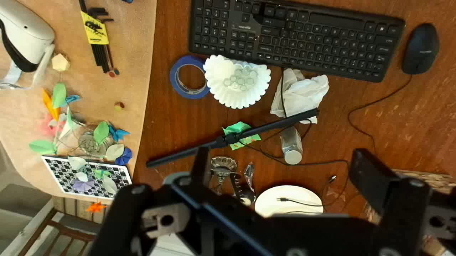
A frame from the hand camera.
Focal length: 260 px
Input: which of the white plate and the mouse does the camera see from farther away
Output: The white plate is more distant.
Input: How long is the mouse in reality?
Output: Somewhere around 10.7 centimeters.
